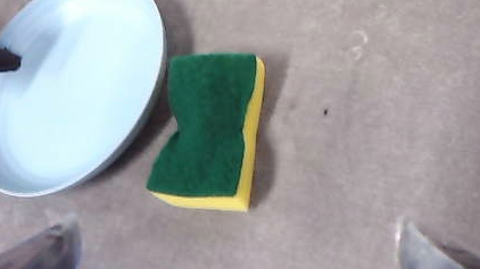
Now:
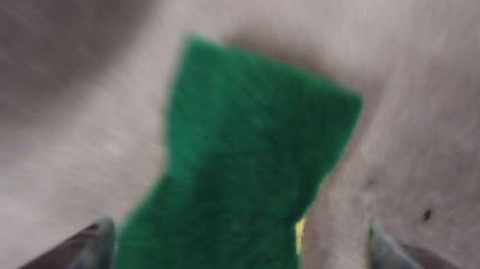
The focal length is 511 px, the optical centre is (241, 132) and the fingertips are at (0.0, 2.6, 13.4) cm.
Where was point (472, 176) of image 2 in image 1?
[346, 83]
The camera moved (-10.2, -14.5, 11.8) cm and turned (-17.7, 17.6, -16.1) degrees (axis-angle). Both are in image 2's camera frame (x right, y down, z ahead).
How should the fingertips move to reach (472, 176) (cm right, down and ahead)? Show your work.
In image 1: (346, 83)
Lens distortion: small
With the camera's turn undone = (346, 83) rotated by (17.7, -17.6, 16.1) degrees = (223, -72)
Parallax in x = 223 - 472 = -249 px
Pixels from centre = 223 - 241 = -18 px
Depth = (focal length * move right - pixels from centre * move ahead) / parallax = (511 * (-10.2) - (-18) * 11.8) / (-249) = (-5212.2 - (-212.4)) / (-249) = -4999.8 / (-249) = 20.1 cm
Right of the camera = (x - centre x) * depth / focal length = (472 - 241) * 20.1 / 511 = 9.1 cm
Down from the camera = (y - centre y) * depth / focal length = (176 - 132) * 20.1 / 511 = 1.7 cm
Offset = (right, down, depth) - fingertips = (9.1, 1.7, 20.1) - (0.0, 2.6, 13.4) = (9.1, -0.9, 6.7) cm
Between the fingers? no
